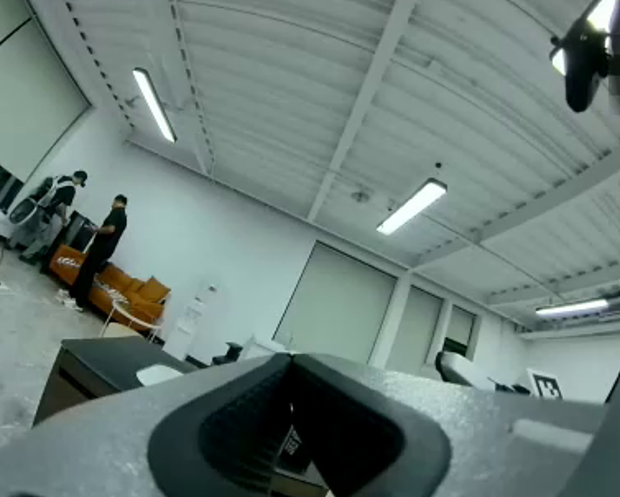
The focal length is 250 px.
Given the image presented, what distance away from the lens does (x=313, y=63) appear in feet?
5.587

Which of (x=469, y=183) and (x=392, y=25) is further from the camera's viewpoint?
(x=469, y=183)

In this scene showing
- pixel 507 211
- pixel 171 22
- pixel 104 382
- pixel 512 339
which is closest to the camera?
pixel 104 382

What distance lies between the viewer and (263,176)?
3.641 metres

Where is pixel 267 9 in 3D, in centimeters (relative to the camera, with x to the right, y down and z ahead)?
(-28.2, -175.8, 135.0)

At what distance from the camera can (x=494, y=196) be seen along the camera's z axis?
7.175 feet

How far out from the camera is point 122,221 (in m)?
2.706

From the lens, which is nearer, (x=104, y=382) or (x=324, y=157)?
(x=104, y=382)

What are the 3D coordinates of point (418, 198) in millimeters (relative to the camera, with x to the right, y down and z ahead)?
(1028, -463, 2234)

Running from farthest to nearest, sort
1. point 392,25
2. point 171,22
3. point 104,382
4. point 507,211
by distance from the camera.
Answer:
point 507,211 → point 171,22 → point 392,25 → point 104,382

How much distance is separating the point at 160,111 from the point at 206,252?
215.1cm

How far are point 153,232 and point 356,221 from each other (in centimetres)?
326.1

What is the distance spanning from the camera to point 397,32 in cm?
112.2

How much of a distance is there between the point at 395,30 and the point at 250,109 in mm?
1778

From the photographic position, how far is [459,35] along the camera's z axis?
1.120 meters

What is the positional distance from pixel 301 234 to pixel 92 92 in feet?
13.827

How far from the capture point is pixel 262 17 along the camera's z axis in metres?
1.424

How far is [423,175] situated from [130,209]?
14.482 ft

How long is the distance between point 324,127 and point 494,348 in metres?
5.029

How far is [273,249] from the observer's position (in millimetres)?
3930

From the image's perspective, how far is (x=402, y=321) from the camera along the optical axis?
407.8cm

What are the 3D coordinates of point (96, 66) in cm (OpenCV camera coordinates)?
(-318.1, -271.9, 239.0)

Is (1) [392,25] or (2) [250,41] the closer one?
(1) [392,25]
